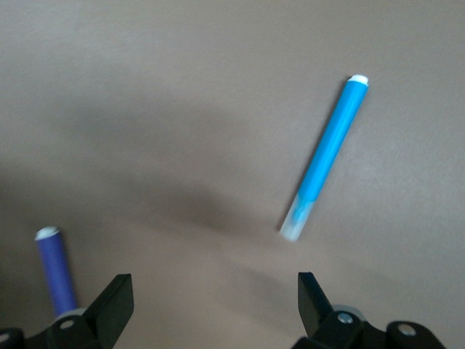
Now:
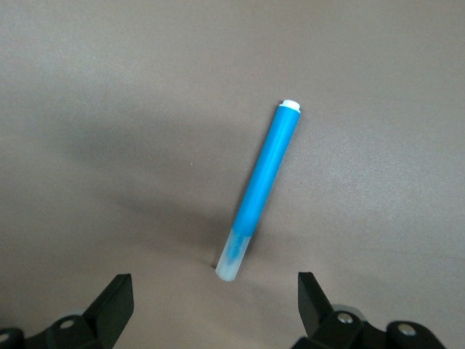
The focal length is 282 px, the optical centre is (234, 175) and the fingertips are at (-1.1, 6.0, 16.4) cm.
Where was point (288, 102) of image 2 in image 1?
[356, 77]
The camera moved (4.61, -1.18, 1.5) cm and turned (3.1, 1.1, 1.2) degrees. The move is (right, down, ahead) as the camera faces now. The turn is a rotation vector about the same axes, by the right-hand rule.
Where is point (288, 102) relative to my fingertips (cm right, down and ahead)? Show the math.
In image 1: (356, 77)
Lens distortion: small
With the camera's turn undone = (356, 77) rotated by (-3.1, -1.1, -1.2) degrees = (346, 92)
Parallax in x = 346 - 288 = 58 px
Pixels from centre = 346 - 234 = 112 px
Depth = (focal length * move right - pixels from centre * move ahead) / parallax = (282 * 4.61 - 112 * 1.5) / 58 = (1300.02 - 168) / 58 = 1132.02 / 58 = 19.5 cm
Right of the camera = (x - centre x) * depth / focal length = (288 - 234) * 19.5 / 282 = 3.7 cm
Down from the camera = (y - centre y) * depth / focal length = (102 - 175) * 19.5 / 282 = -5.0 cm
Offset = (right, down, depth) - fingertips = (3.7, -5.0, 19.5) - (-1.1, 6.0, 16.4) = (4.8, -11.0, 3.1) cm
Between the fingers? no
